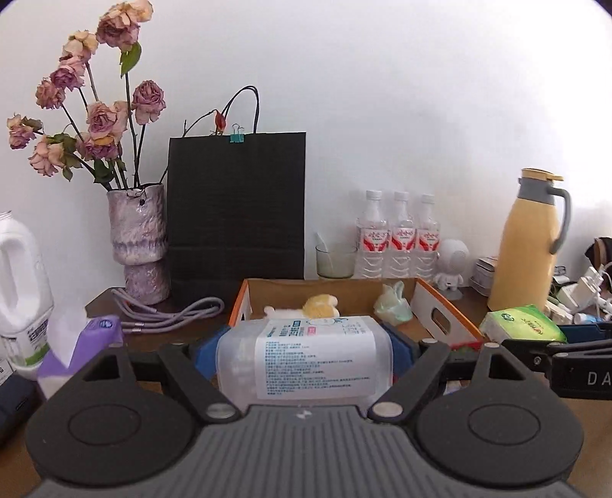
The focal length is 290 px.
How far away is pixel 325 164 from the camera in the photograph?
0.559m

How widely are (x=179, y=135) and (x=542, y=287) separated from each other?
80.1 centimetres

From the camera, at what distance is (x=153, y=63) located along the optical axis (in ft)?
1.519

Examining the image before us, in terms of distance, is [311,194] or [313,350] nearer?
[313,350]

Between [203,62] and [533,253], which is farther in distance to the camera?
[203,62]

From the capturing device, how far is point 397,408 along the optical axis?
0.059 m

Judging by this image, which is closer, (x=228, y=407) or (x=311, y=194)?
(x=228, y=407)

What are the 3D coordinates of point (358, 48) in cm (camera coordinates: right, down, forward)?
(11.6, -44.6, 48.8)

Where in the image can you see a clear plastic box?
[306, 360]

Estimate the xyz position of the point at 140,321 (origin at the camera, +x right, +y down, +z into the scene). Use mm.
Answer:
(-299, 117, 450)

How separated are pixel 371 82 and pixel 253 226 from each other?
391 mm

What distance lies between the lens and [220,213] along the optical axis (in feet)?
1.550

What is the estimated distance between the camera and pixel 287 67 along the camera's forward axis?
495 mm

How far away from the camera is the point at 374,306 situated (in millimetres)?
500

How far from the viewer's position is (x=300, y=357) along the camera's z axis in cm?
11.8

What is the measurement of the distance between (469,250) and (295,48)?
61.9 centimetres

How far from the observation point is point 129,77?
1.522 feet

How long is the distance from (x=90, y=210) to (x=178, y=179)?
0.306 m
